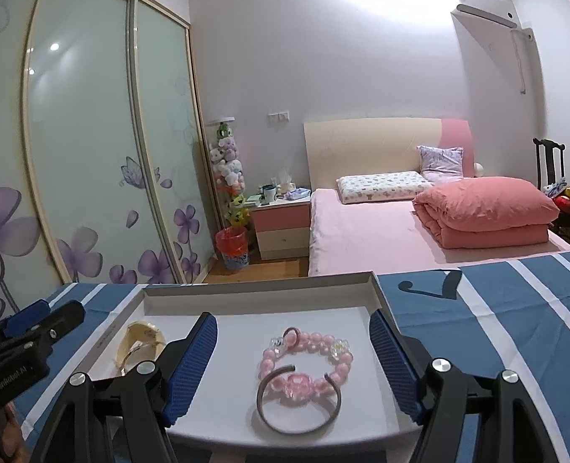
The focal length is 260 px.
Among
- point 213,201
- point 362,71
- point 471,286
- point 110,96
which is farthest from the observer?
point 213,201

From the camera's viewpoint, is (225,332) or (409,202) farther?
(409,202)

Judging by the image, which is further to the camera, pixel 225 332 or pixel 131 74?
pixel 131 74

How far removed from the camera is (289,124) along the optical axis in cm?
205.2

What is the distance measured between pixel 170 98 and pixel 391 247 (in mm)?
1806

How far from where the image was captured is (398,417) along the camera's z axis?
149 mm

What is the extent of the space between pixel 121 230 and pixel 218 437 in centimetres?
132.1

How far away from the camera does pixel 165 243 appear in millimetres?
1558

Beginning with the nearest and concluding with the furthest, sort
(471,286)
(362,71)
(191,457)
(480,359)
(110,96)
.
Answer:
1. (191,457)
2. (480,359)
3. (471,286)
4. (110,96)
5. (362,71)

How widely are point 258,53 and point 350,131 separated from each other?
106.0 cm

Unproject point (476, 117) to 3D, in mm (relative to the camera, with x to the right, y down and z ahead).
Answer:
(1748, -1095, 1744)

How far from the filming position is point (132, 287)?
42.6 centimetres

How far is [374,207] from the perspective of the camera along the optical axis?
1.573 meters

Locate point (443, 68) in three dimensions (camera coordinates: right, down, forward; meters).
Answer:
(1.384, -1.496, 1.652)

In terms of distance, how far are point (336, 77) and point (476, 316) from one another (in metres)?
2.147

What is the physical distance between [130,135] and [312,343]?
1541 millimetres

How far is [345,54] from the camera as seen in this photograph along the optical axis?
69.77 inches

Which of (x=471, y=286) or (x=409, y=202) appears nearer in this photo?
(x=471, y=286)

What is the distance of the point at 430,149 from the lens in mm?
1798

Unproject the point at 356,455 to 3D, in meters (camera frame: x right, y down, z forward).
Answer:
(0.050, 0.159, 0.128)

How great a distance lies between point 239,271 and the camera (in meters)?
2.008

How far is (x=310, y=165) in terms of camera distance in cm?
208.4

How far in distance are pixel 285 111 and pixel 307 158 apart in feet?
1.494
